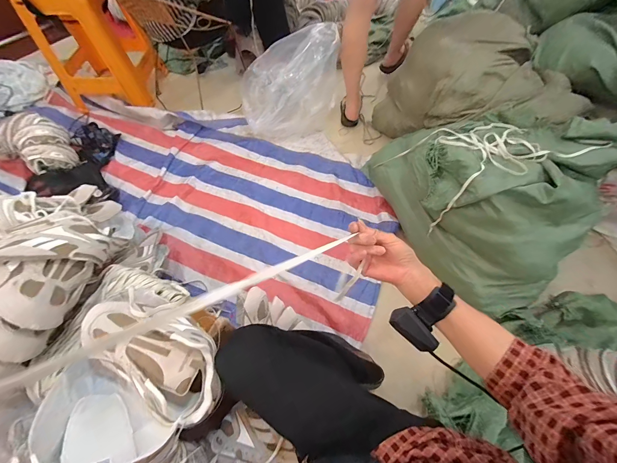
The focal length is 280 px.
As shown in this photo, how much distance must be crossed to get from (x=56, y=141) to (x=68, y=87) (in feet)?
1.38

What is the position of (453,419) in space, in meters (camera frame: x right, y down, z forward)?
(0.371, 0.480, 0.709)

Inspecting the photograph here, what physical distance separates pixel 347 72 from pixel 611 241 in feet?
3.89

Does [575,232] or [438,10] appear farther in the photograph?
[438,10]

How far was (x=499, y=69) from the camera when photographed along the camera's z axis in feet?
2.76

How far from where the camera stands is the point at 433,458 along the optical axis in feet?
1.12

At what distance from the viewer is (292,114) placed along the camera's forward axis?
1.16m

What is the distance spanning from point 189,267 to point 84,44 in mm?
1346

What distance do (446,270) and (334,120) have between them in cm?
83.8

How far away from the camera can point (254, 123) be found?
3.964 feet

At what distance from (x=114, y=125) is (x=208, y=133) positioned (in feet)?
1.42

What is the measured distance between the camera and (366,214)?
1047 mm

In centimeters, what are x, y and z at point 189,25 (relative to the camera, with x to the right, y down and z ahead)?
(-46.3, -79.9, 107.8)

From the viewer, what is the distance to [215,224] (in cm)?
103.2

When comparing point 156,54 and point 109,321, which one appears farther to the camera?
point 156,54

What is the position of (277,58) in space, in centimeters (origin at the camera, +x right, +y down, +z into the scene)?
(-13.6, -75.8, 122.0)

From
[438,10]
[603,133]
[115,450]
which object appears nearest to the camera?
[115,450]

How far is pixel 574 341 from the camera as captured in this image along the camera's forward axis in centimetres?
84.1

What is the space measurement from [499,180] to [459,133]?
0.17 meters

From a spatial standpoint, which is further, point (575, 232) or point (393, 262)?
point (575, 232)

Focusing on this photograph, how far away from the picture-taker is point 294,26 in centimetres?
147.2

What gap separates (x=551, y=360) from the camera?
0.35m

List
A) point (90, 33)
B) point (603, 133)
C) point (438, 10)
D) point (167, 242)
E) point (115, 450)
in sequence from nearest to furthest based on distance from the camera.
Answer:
point (115, 450)
point (603, 133)
point (167, 242)
point (90, 33)
point (438, 10)
